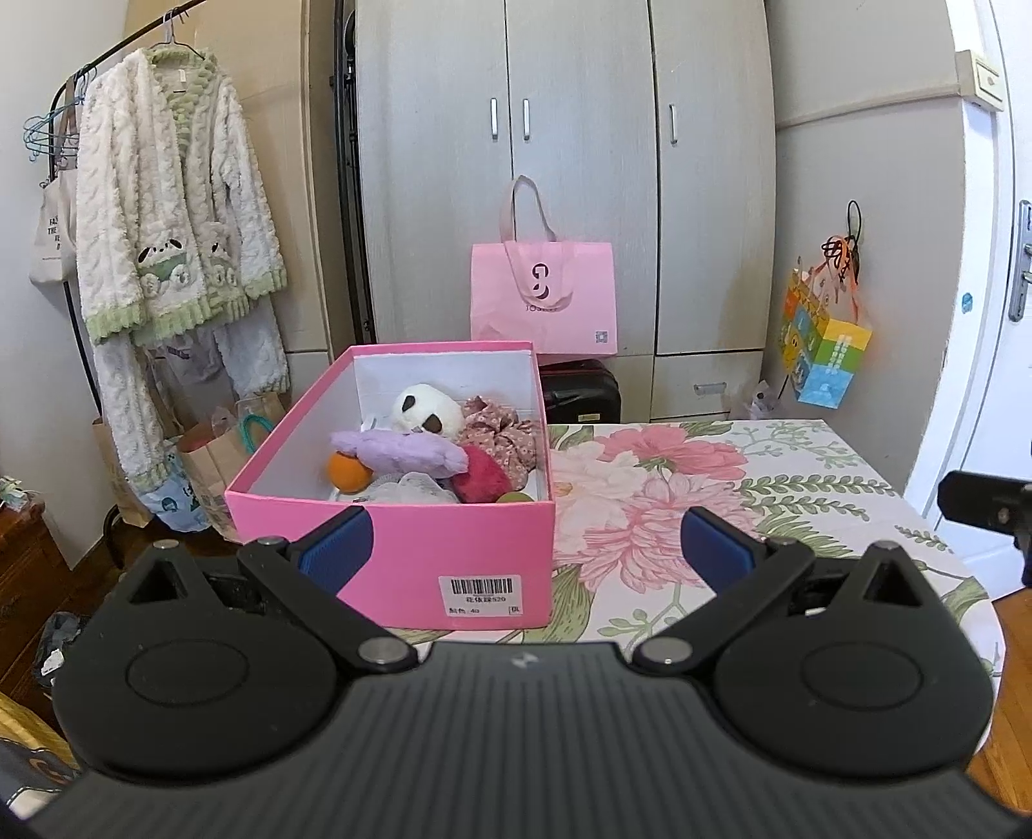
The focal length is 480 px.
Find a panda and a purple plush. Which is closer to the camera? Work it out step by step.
Panda: pixel (423, 414), depth ~ 46.4 cm
Purple plush: pixel (400, 452), depth ~ 36.6 cm
Comparison: 36.6 < 46.4
Closer to the camera: purple plush
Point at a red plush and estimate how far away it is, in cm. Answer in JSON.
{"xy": [481, 475], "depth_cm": 39.2}
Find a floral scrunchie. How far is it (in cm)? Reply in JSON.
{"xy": [504, 433], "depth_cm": 47.3}
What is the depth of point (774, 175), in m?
1.047
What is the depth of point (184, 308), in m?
0.789
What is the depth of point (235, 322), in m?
1.083
